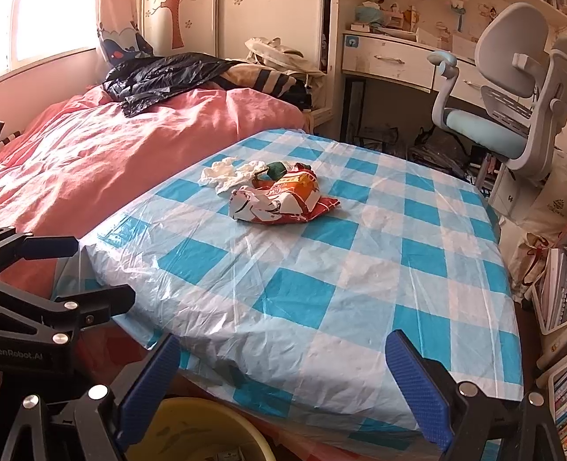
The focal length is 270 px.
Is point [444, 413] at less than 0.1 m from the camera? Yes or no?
yes
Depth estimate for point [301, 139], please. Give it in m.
0.571 m
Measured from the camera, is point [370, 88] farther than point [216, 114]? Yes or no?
yes
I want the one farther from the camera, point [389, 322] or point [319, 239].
point [319, 239]
